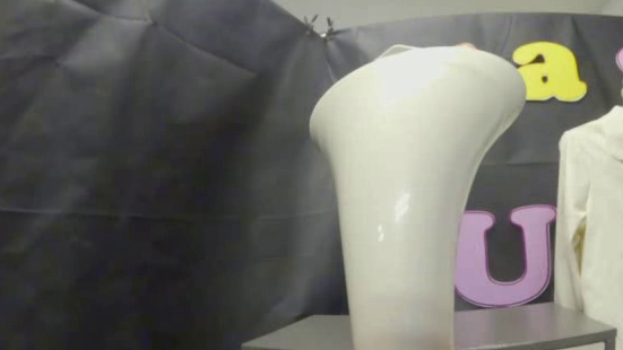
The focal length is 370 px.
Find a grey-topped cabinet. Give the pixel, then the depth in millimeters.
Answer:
(528, 343), 338 millimeters

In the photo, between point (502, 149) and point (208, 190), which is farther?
point (502, 149)

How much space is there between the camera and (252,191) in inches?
30.68

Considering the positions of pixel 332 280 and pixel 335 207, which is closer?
pixel 332 280

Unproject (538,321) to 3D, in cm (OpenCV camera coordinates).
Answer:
(33.2, 25.4, 43.9)

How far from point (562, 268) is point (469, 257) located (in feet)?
1.11

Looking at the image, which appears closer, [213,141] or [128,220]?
[128,220]

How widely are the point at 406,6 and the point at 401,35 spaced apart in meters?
1.32

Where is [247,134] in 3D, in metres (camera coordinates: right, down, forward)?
(-0.144, -0.101, 0.806)

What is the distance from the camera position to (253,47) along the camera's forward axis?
858 mm

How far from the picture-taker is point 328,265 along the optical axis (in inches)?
31.61

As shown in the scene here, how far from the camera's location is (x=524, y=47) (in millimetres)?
944

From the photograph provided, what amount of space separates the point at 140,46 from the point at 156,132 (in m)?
0.19

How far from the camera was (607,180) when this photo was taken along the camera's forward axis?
1.603ft

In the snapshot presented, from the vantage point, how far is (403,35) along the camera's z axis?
1106 mm

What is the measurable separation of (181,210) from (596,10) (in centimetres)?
305.6

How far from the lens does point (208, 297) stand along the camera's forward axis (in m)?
0.64

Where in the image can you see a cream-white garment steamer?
[404,242]

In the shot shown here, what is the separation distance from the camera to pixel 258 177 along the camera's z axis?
798 millimetres
